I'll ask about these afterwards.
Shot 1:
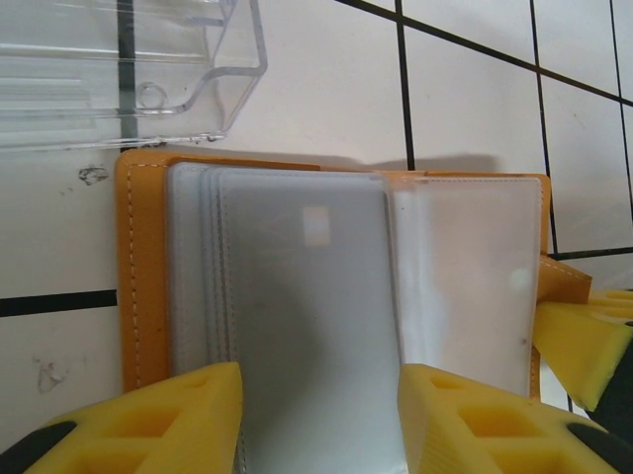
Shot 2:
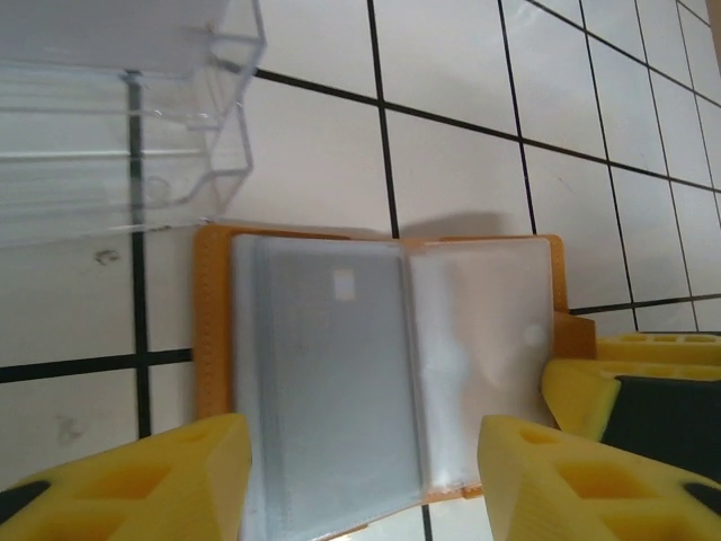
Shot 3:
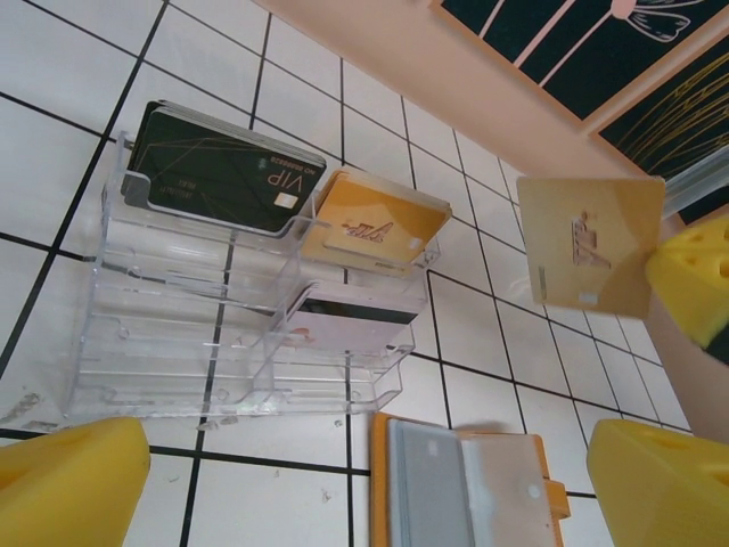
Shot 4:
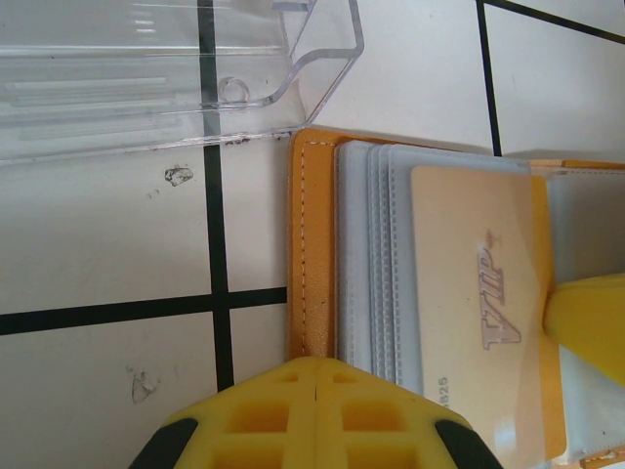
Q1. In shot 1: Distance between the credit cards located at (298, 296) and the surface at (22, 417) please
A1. Roughly 6.7 cm.

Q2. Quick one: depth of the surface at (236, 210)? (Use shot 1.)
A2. The depth is 9.9 cm.

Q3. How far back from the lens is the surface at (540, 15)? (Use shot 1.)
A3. Estimated at 21.2 cm.

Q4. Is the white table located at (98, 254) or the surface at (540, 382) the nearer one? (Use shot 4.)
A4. It looks like the white table located at (98, 254) is nearer.

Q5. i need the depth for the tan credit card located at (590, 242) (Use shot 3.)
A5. Estimated at 19.0 cm.

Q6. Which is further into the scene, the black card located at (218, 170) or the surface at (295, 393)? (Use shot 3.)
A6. Farther: the surface at (295, 393)

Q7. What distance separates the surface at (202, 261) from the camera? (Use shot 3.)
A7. Depth: 30.5 cm.

